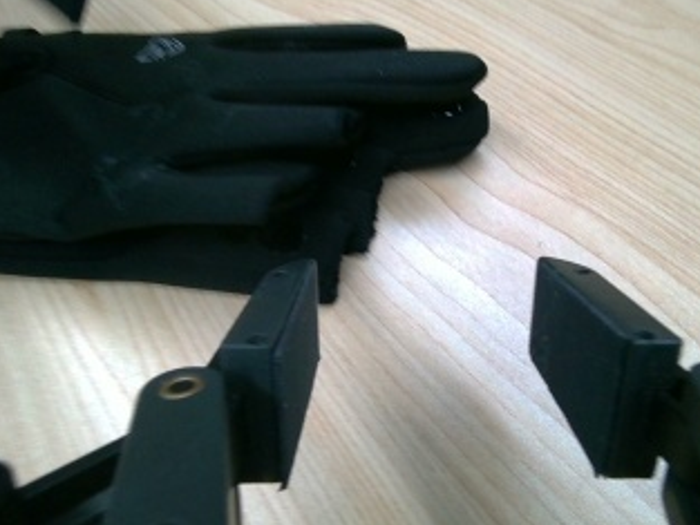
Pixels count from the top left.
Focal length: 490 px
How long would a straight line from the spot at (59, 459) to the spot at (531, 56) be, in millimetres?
Roughly 210 millimetres.
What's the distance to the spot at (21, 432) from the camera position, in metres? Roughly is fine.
0.14 metres or so.
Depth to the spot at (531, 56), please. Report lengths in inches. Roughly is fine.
It's roughly 7 inches from the lens.
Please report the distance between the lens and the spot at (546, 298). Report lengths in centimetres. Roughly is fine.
It's roughly 9 centimetres from the lens.
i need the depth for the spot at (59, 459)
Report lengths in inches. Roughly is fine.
Its depth is about 5 inches.
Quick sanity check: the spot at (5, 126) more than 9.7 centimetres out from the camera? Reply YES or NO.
YES
